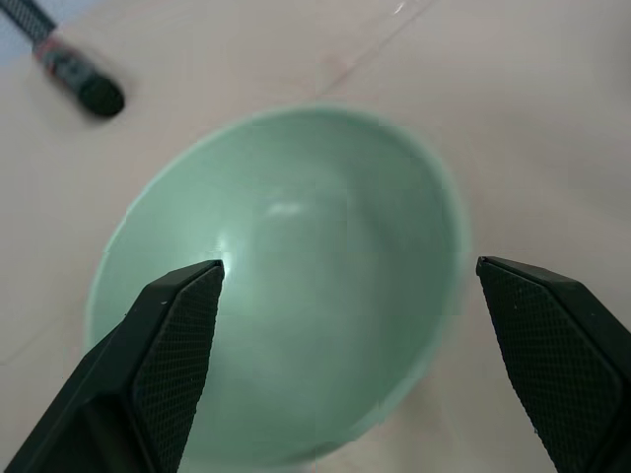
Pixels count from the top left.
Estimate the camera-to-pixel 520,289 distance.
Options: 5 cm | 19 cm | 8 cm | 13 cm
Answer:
8 cm
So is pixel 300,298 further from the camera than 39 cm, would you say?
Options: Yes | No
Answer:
No
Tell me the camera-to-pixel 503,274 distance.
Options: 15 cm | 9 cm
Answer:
9 cm
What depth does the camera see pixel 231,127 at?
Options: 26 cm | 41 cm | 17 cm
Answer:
17 cm
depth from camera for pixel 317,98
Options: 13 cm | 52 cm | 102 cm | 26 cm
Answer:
26 cm
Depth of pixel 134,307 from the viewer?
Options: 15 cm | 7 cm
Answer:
7 cm
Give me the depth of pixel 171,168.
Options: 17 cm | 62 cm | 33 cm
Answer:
17 cm
